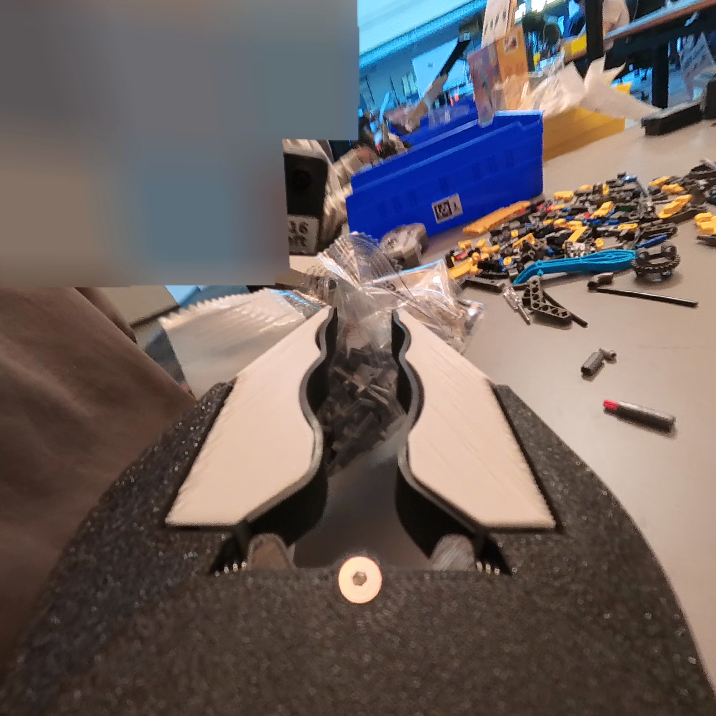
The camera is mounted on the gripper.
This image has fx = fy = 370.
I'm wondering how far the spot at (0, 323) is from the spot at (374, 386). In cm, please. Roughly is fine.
~21 cm

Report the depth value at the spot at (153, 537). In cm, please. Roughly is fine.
Its depth is about 6 cm.

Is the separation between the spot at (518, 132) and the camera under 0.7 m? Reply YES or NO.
YES

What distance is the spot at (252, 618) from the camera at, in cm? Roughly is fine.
Around 5 cm.

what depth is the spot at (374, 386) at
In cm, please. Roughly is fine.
Somewhere near 16 cm.

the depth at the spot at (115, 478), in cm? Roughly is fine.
The spot at (115, 478) sits about 23 cm away.

